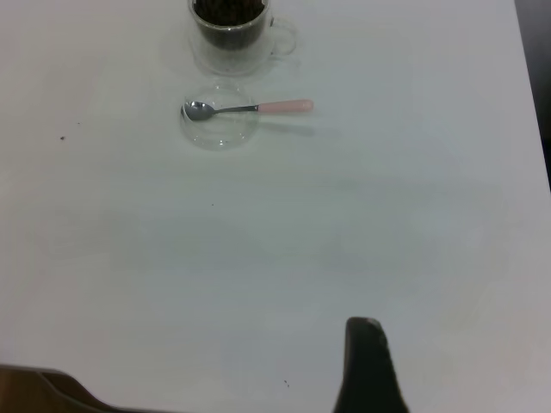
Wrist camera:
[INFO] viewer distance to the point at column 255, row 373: 0.454 meters
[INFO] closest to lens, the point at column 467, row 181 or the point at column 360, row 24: the point at column 467, row 181
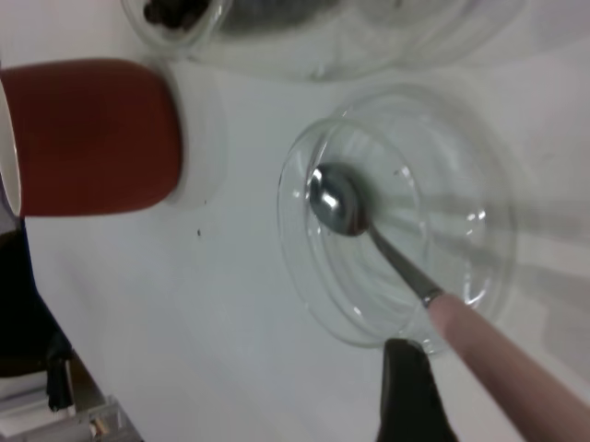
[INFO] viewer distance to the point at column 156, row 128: 0.313 meters
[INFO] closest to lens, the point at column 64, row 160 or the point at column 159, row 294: the point at column 64, row 160
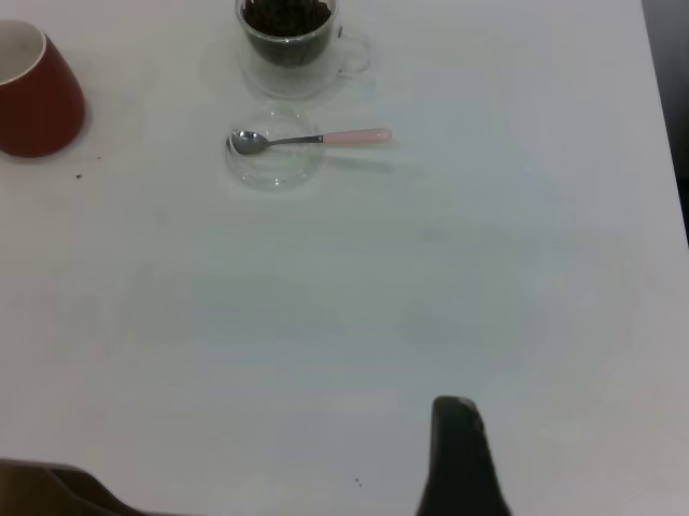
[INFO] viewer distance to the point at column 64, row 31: 0.653 meters
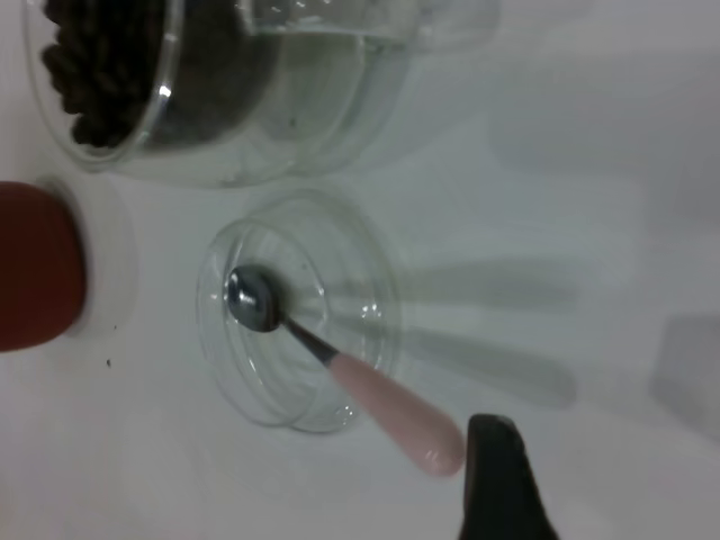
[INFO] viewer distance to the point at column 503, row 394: 0.205 meters
